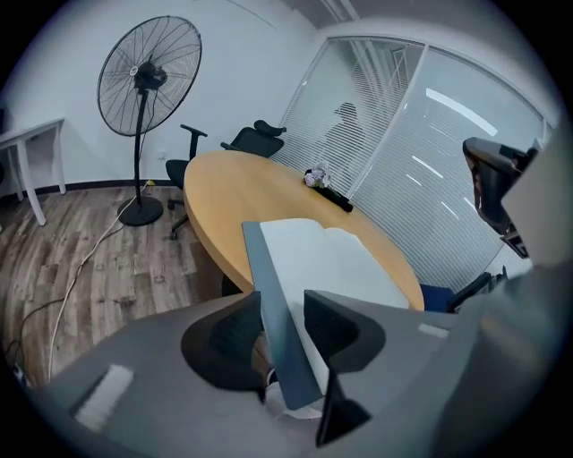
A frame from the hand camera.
<question>Does the spot at (292,256) appear closer to the camera than the spot at (317,299) in this picture?</question>
<answer>No.</answer>
<question>Distance to the spot at (318,121) exceeds distance to the grey-blue cover near (269,286) by how much? Answer in a sentence.</question>
<answer>The difference in camera distance, the spot at (318,121) minus the grey-blue cover near (269,286), is 915mm.</answer>
<question>Say how far the spot at (193,183) is from the spot at (287,264). Answer in a sentence.</question>
<answer>The real-world distance between the spot at (193,183) and the spot at (287,264) is approximately 201mm.</answer>
